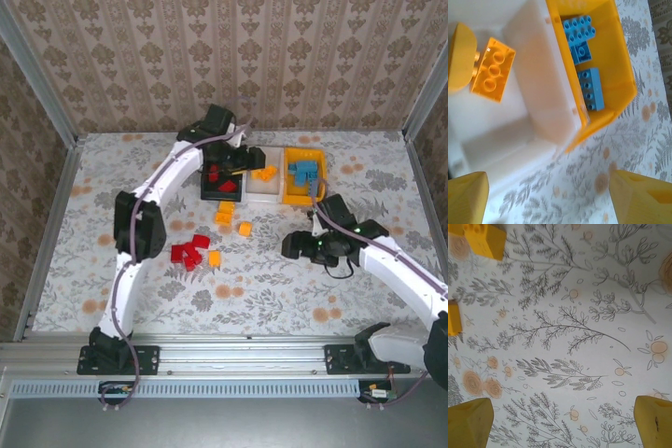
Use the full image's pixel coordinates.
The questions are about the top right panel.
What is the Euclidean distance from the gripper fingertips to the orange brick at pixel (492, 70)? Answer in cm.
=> 13.7 cm
